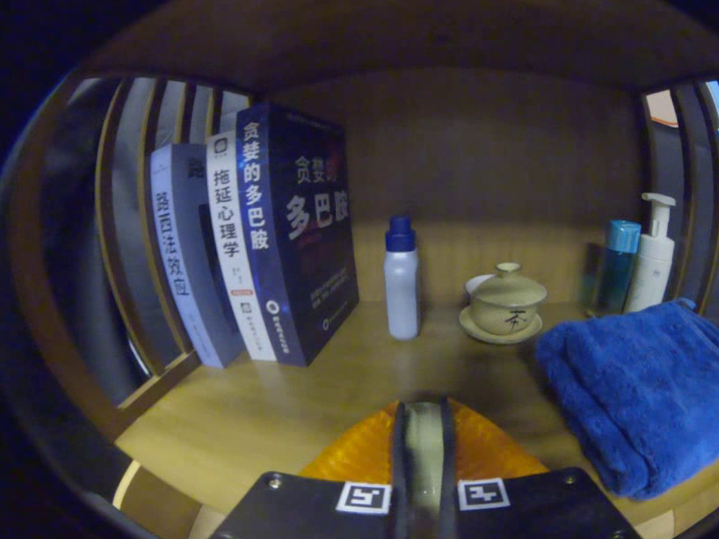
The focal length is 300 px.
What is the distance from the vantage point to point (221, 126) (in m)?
0.30

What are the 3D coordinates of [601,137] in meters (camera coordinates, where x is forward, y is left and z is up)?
(0.248, -0.289, 0.207)

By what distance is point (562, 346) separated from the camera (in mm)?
166

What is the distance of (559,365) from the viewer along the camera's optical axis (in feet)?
0.52

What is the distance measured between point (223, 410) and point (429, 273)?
299 millimetres

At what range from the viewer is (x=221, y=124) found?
304 mm

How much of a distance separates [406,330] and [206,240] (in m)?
0.22

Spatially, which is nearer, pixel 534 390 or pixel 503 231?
pixel 534 390

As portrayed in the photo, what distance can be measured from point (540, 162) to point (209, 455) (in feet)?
1.54

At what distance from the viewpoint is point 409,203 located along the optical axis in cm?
35.5

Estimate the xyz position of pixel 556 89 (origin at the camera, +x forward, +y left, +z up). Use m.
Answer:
(0.246, -0.224, 0.275)

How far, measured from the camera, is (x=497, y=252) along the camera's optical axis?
0.34 meters

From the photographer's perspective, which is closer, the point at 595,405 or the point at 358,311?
the point at 595,405

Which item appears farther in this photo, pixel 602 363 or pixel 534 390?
pixel 534 390

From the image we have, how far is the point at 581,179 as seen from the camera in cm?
27.8

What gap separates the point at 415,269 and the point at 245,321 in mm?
173

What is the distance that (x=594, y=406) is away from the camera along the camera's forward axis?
114 millimetres

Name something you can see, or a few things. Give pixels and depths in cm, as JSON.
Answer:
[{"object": "blue cap", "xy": [401, 241], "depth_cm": 27.3}, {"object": "teal bottle", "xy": [618, 266], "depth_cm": 22.5}, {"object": "saucer", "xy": [512, 338], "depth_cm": 24.4}, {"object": "white pump bottle", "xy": [654, 257], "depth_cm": 19.5}, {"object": "wooden countertop", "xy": [254, 416], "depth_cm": 20.3}]
